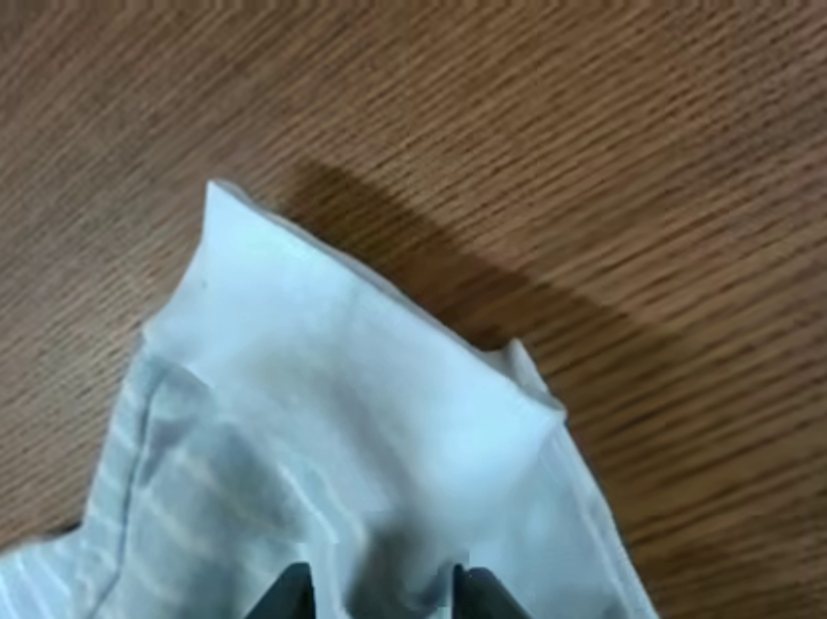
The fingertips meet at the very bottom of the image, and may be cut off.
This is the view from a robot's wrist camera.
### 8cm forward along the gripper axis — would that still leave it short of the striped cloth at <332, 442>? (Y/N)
N.

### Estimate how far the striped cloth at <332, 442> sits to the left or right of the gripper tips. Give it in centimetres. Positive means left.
1.3

